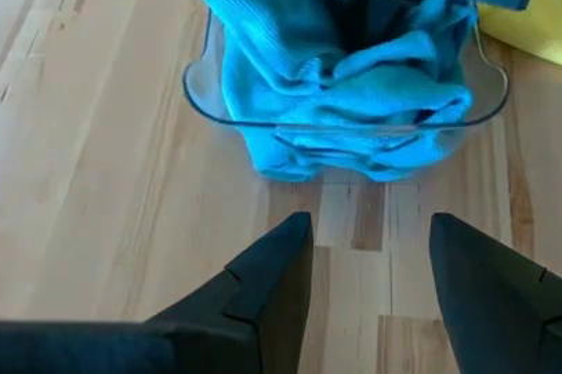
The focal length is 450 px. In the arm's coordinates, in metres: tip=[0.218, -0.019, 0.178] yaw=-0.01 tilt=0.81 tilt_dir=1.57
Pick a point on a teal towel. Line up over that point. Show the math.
Teal towel: at (294, 80)
Where the gripper would land: (355, 324)
Error right in the image ≈ -0.034 m
Error up in the image ≈ 0.118 m
Image right, in the arm's axes = (cos(yaw), sin(yaw)) = (cos(-0.01), sin(-0.01)) = (1.000, -0.010)
Image up, in the arm's axes = (-sin(yaw), cos(yaw)) = (0.010, 1.000)
Move = error right × image right + error up × image up = -0.034 × (1.000, -0.010) + 0.118 × (0.010, 1.000) = (-0.033, 0.118) m
New position = tip + move = (0.218, -0.019) + (-0.033, 0.118) = (0.185, 0.099) m
Length of the move = √((-0.033)² + 0.118²) = 0.123 m
Lined up before moving (within 0.02 m)? 0.123 ≥ 0.02, so no
